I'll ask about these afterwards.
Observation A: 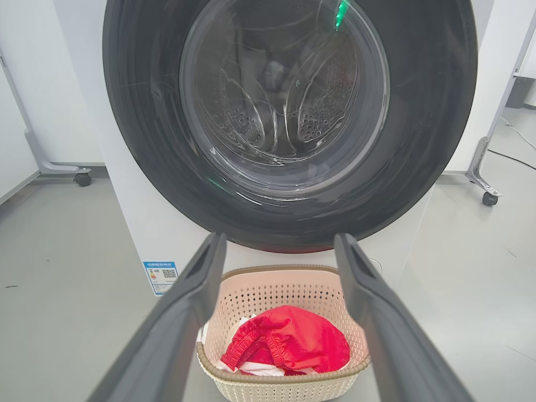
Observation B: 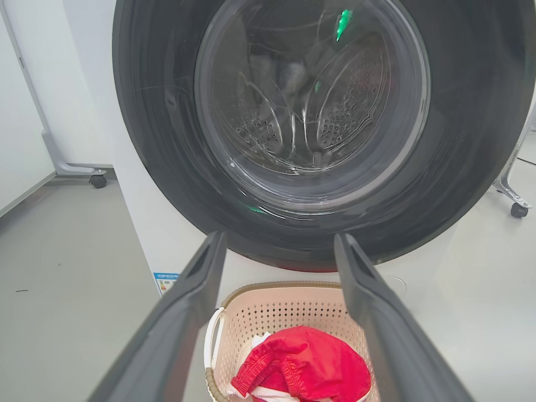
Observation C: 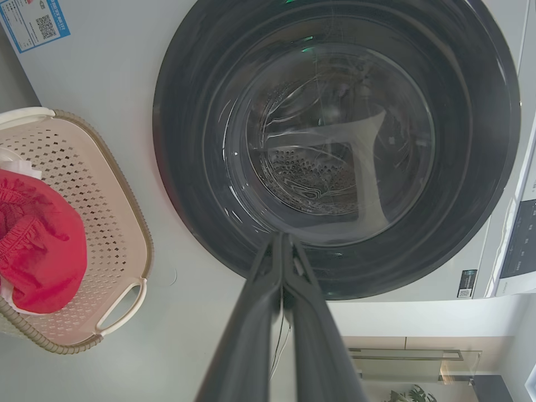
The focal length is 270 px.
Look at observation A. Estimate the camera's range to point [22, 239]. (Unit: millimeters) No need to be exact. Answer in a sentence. It's 832 millimetres away.
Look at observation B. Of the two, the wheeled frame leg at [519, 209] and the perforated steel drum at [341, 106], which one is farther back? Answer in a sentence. The more distant is the wheeled frame leg.
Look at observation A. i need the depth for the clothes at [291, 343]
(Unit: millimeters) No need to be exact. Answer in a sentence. It's roughly 421 millimetres from the lens.
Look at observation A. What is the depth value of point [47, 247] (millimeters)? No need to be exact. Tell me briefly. About 804 millimetres from the camera.
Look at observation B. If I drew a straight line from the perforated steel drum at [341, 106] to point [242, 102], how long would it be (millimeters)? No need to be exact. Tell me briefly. Approximately 140 millimetres.
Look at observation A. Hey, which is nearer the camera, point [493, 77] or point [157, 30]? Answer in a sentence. The closer one is point [157, 30].
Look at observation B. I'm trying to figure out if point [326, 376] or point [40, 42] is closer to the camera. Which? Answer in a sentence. Pretty sure it's point [326, 376].
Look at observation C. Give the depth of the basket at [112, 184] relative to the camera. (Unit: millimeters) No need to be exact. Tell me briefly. Around 412 millimetres.
